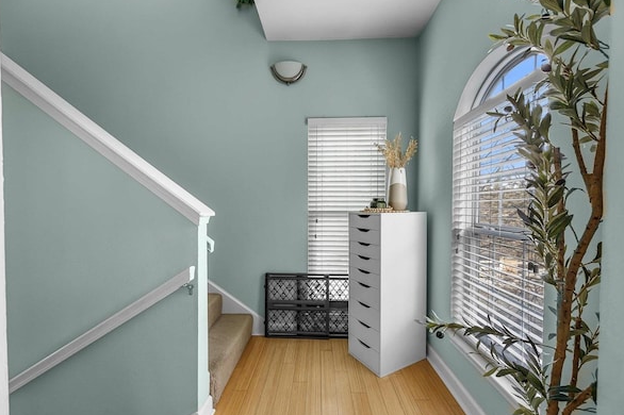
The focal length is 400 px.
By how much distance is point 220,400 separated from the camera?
2477mm

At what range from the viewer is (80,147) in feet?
7.01

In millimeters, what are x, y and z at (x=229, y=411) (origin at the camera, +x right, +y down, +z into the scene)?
(-490, 1211, 2344)

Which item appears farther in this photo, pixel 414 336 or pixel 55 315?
pixel 414 336

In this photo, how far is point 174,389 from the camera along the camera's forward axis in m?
2.13

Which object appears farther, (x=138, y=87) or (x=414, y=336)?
(x=138, y=87)

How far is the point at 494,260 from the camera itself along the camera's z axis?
6.87 feet

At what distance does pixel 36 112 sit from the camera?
6.96 ft

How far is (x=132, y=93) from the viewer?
146 inches

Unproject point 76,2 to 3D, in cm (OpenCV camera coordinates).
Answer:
(-219, -191, 372)

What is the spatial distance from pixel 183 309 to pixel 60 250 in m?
0.77

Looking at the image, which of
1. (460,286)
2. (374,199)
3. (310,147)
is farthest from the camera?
(310,147)

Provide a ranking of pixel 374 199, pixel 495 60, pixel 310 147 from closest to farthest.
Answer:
1. pixel 495 60
2. pixel 374 199
3. pixel 310 147

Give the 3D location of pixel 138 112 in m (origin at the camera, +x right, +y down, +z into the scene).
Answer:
(-1.62, -0.89, 3.72)

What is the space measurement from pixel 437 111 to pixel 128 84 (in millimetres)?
2780

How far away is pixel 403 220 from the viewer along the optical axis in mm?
2885

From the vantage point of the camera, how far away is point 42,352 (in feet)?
7.25

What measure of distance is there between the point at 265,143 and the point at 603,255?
3.10 m

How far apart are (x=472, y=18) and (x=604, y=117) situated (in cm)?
161

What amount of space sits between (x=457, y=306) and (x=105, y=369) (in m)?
2.14

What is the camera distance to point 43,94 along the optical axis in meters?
2.08

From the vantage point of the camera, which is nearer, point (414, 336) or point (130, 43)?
point (414, 336)

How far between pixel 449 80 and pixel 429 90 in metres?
0.53
